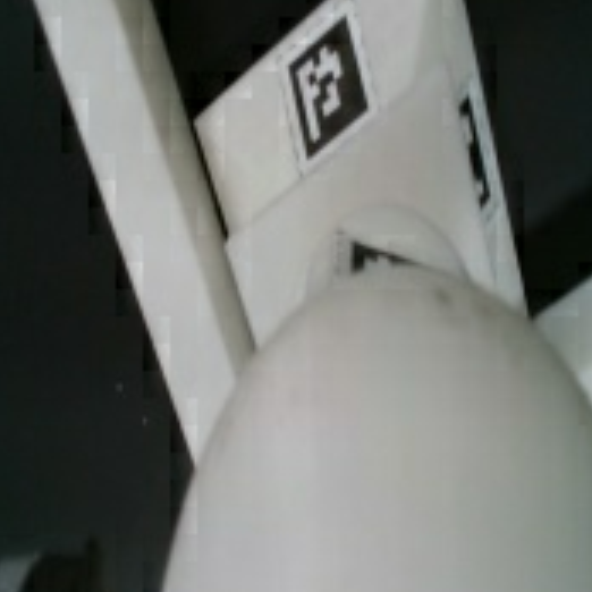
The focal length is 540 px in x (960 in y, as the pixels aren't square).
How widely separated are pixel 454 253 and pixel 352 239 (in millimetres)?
23

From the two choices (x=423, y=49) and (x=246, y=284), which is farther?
(x=423, y=49)

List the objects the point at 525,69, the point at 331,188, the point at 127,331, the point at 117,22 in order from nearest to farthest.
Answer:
the point at 331,188 → the point at 117,22 → the point at 525,69 → the point at 127,331

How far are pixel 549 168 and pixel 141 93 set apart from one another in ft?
0.428

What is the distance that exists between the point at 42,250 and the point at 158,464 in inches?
2.40

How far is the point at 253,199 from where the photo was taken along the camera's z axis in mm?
170

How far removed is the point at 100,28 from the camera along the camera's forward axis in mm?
148

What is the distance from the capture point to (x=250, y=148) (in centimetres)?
16.9

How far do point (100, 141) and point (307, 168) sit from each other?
0.193 ft

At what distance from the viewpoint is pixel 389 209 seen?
0.118 m

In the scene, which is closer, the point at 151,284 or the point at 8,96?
the point at 151,284

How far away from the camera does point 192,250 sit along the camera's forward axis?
159mm

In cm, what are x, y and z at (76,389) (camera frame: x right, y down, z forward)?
(-8.3, 2.0, 20.6)

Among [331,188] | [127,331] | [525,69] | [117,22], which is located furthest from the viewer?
[127,331]

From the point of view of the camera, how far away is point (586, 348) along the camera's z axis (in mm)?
163

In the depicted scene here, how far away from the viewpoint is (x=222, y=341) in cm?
16.4

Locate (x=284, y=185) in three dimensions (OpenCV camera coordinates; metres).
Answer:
(-0.004, -0.019, 0.167)

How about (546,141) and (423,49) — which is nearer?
(423,49)

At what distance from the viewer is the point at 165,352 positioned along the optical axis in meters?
0.165

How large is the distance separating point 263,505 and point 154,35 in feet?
0.414

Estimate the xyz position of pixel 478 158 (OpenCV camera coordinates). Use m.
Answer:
(0.056, -0.024, 0.165)

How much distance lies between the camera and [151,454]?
210 mm
